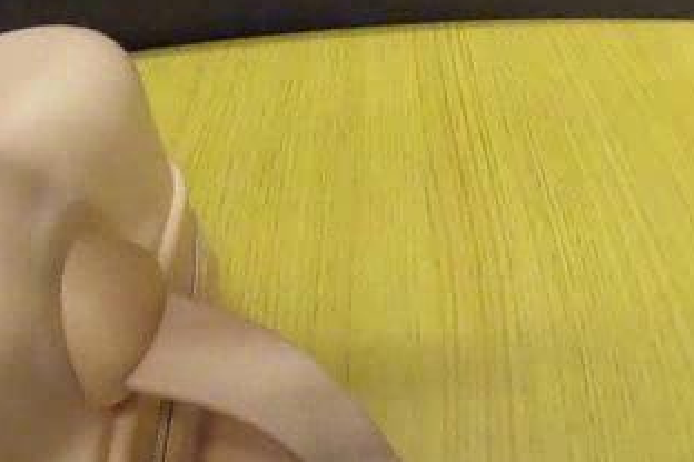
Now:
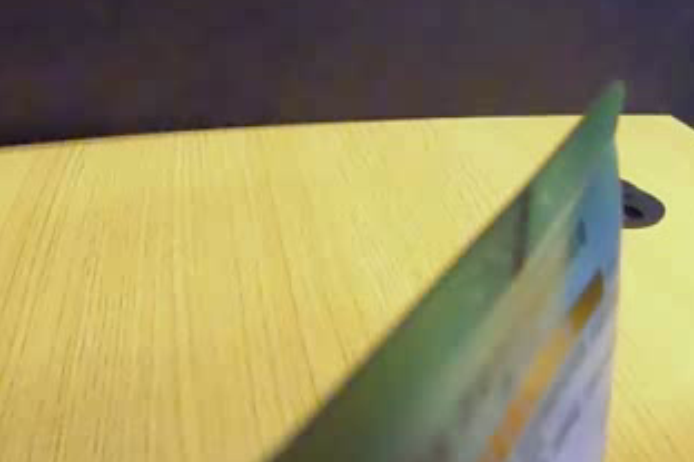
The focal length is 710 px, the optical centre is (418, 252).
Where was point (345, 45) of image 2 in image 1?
out of view
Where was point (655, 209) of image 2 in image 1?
out of view
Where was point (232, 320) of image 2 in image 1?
[679, 229]
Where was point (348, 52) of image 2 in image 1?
out of view
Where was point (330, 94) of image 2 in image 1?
out of view
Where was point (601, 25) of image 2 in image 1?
out of view
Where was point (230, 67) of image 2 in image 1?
out of view
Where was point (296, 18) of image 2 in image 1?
out of view
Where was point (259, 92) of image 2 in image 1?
out of view
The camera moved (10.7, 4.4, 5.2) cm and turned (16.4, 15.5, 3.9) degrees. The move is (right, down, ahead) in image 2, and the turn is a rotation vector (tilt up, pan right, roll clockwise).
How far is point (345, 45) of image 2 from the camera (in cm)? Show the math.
Same point in image 1: out of view, so can't triangulate
Estimated depth ≈ 39.5 cm
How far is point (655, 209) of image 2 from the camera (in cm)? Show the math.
Same point in image 1: out of view, so can't triangulate
Estimated depth ≈ 37.1 cm
